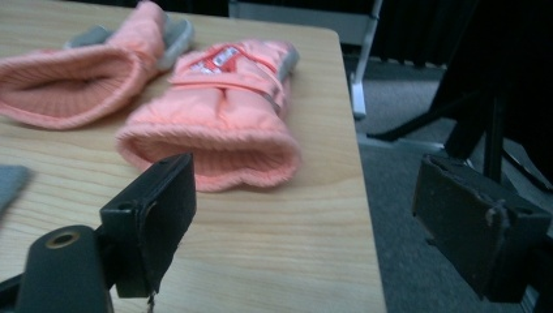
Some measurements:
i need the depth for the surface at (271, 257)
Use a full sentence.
From the viewpoint of this photo, the surface at (271, 257) is 13.9 centimetres away.
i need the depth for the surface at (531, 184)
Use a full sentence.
From the viewpoint of this photo, the surface at (531, 184) is 114.1 centimetres away.
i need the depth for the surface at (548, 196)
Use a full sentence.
From the viewpoint of this photo, the surface at (548, 196) is 109.7 centimetres away.
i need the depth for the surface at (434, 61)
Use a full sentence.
From the viewpoint of this photo, the surface at (434, 61) is 194.9 centimetres away.
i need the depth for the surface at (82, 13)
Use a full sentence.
From the viewpoint of this photo, the surface at (82, 13) is 43.9 centimetres away.
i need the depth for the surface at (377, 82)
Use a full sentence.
From the viewpoint of this photo, the surface at (377, 82) is 183.7 centimetres away.
